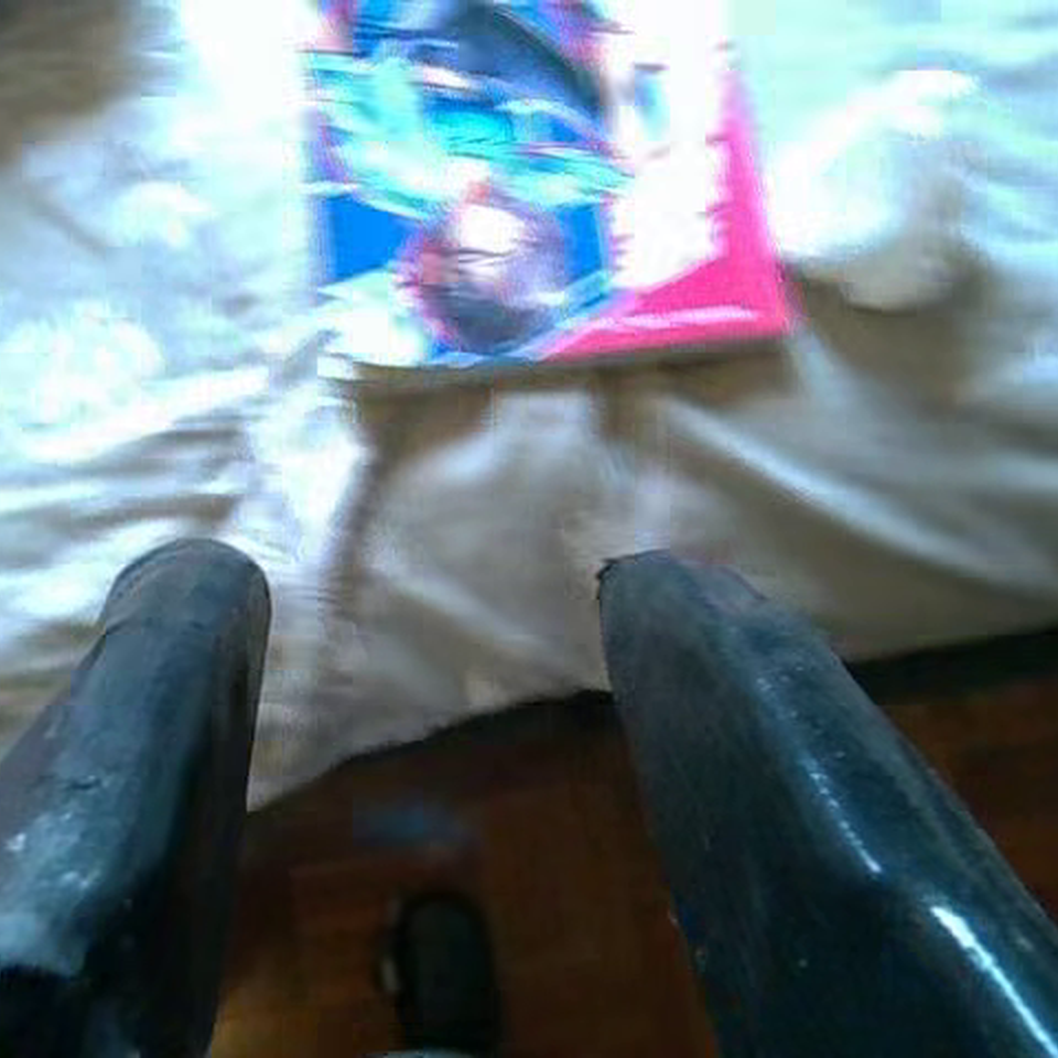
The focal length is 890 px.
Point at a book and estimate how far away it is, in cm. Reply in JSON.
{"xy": [538, 188], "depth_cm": 30.6}
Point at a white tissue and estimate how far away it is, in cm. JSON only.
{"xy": [867, 188], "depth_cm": 27.7}
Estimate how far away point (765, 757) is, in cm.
6.4
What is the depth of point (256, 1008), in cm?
76.0
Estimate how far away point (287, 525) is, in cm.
31.4
